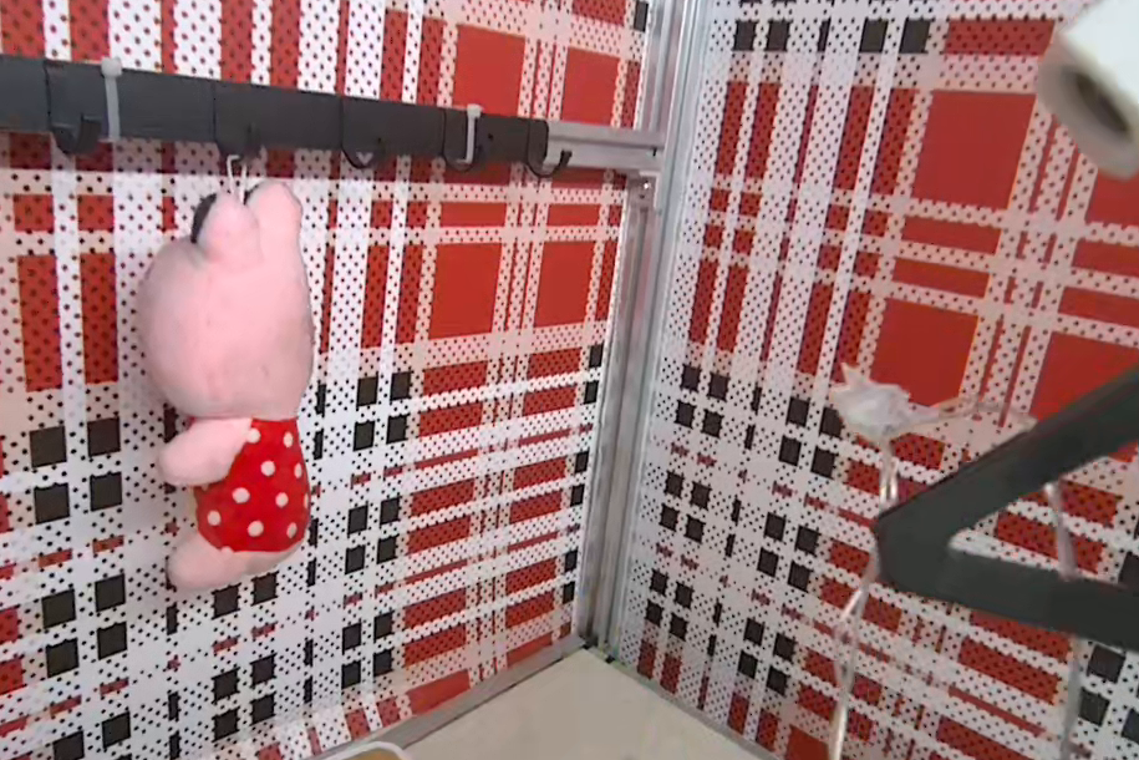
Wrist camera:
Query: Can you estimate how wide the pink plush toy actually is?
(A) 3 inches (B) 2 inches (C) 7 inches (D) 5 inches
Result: A
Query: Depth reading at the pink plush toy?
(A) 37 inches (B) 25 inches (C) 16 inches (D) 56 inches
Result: C
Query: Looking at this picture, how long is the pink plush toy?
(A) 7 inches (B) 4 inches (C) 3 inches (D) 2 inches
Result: A
